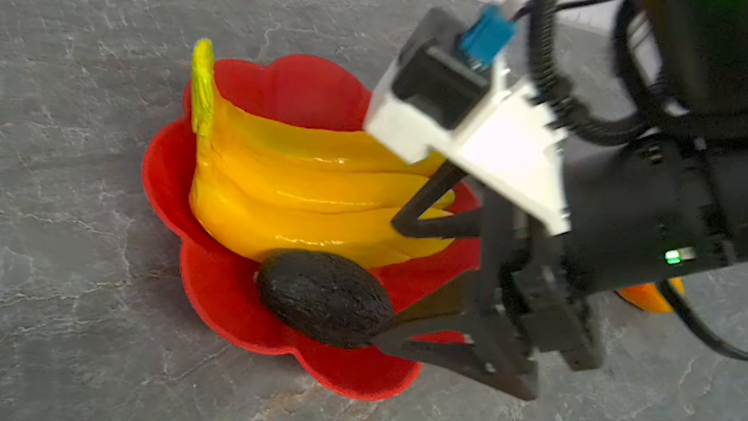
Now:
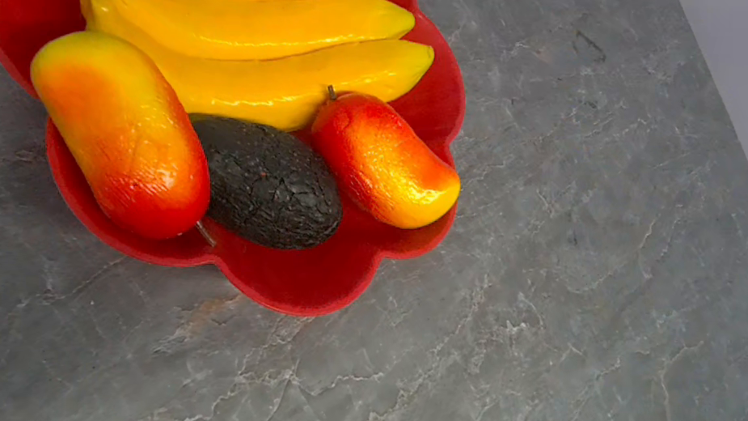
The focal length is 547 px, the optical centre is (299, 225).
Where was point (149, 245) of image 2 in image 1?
[243, 337]
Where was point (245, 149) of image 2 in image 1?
[318, 270]
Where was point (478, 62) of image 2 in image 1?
hidden
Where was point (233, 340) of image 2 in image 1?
out of view
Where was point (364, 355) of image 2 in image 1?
out of view
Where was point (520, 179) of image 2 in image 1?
hidden
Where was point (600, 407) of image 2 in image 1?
out of view
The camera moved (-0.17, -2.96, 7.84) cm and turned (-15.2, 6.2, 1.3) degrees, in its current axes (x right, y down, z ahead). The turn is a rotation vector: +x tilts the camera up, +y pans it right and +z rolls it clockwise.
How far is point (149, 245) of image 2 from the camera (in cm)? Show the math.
Match in image 1: (243, 337)
Lens distortion: small, but non-square pixels can throw off triangulation
Estimated depth: about 22.2 cm
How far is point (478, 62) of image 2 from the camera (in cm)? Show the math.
Match in image 1: hidden, so can't triangulate
Estimated depth: about 43.9 cm
